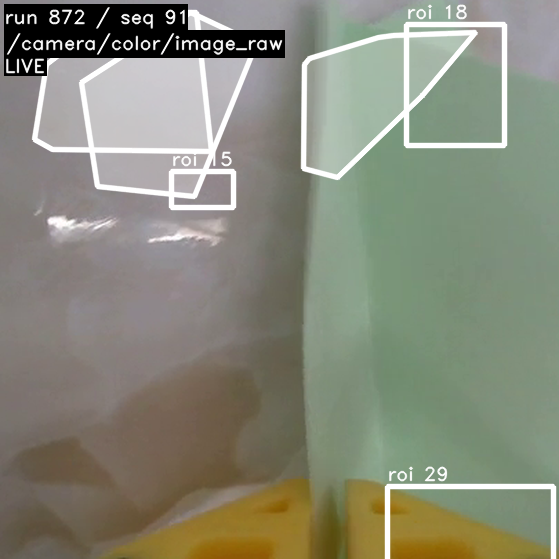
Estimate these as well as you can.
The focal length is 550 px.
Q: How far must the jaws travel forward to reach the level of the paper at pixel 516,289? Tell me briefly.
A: 54 millimetres from the fingertips.
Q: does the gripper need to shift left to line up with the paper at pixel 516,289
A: No.
